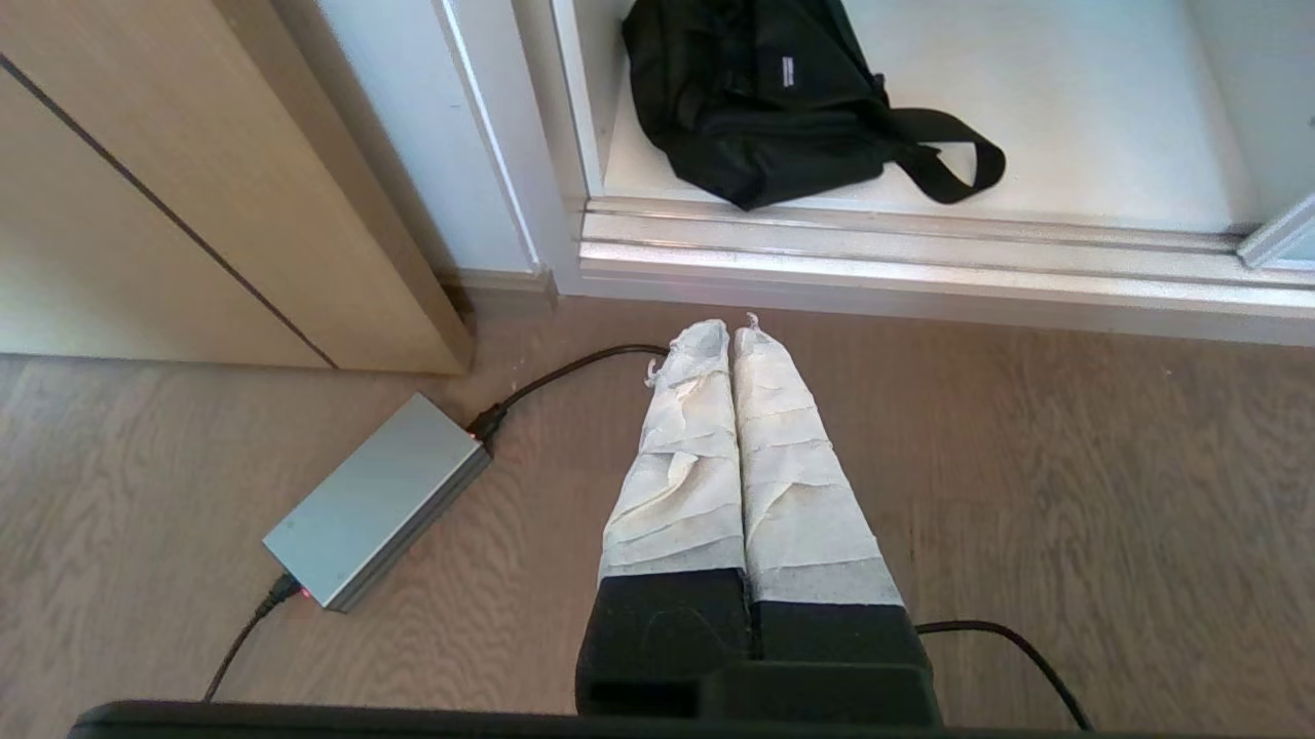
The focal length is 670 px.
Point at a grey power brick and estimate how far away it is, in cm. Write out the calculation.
Pixel: (374, 503)
Edge pixels: (297, 583), (456, 424)
Size in the image = √((456 − 297)² + (583 − 424)²) = 225 px
Physical size ≈ 21.7 cm
Distance = focal length × physical size / size in the image = 670 × 21.7 / 225 = 64.6 cm
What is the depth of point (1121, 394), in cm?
77.1
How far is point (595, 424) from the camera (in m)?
0.773
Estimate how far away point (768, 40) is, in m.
0.822
